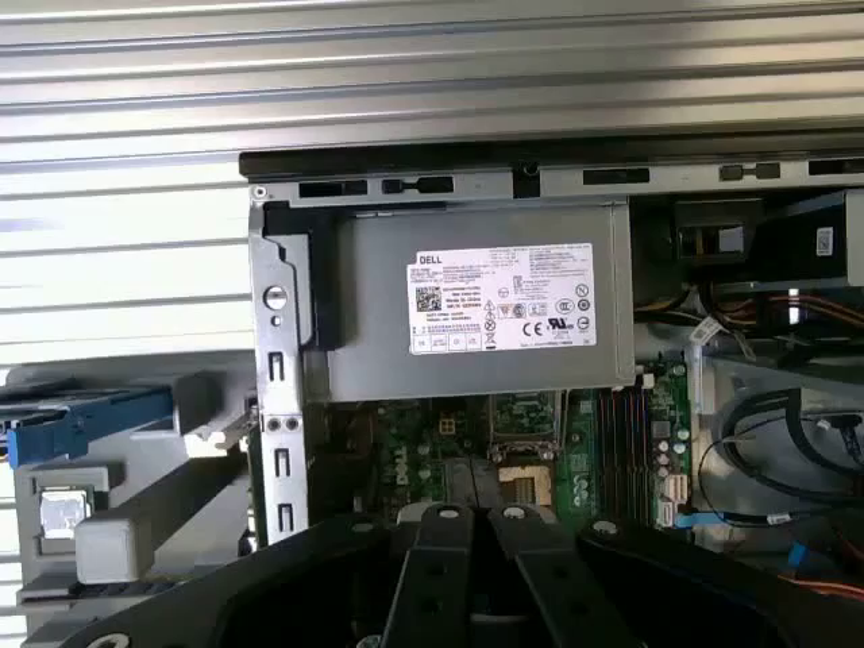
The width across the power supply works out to 0.08m.
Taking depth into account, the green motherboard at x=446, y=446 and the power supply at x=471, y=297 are 0.17m apart.
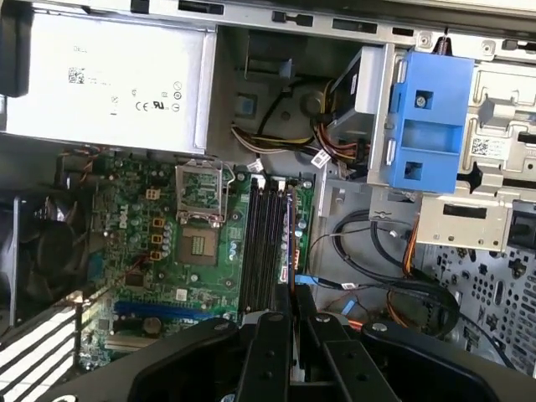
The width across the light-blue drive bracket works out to 0.04m.
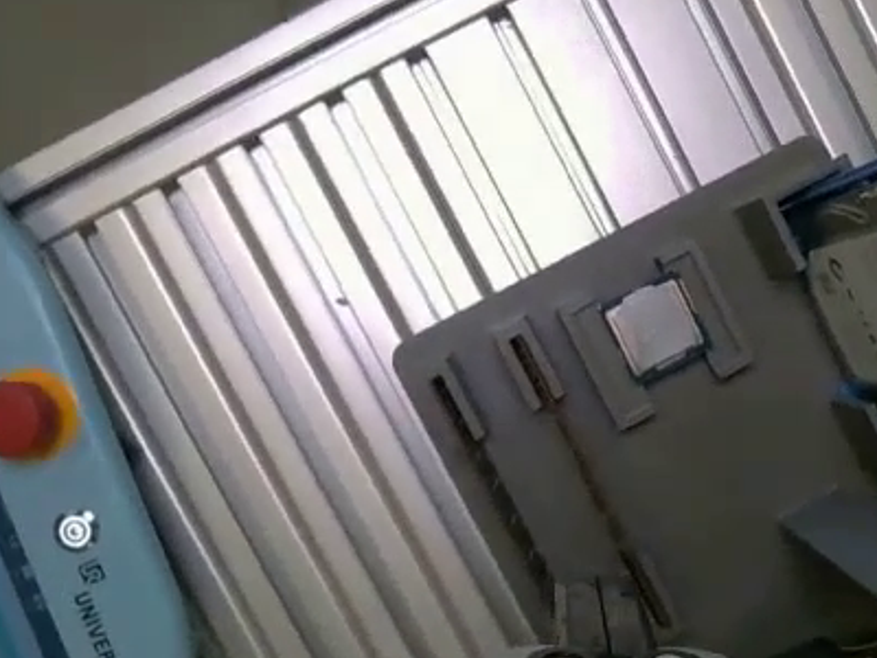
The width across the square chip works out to 0.03m.
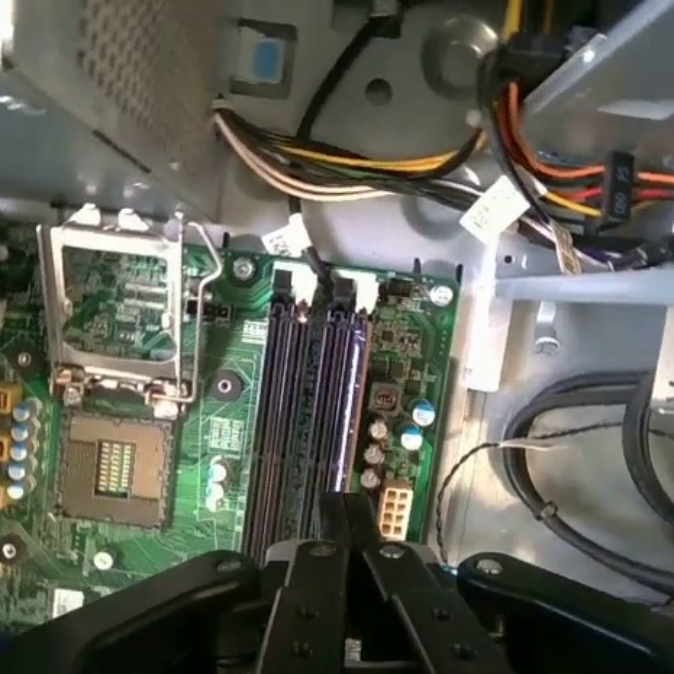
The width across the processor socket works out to 0.04m.
